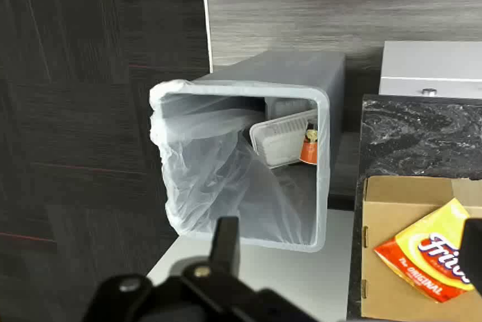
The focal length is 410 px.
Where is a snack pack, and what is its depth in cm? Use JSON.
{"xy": [420, 253], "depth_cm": 57.0}
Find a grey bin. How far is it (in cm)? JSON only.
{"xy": [220, 182], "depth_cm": 106.6}
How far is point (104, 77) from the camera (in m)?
1.744
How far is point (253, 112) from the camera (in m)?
1.266
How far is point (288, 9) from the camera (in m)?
1.449
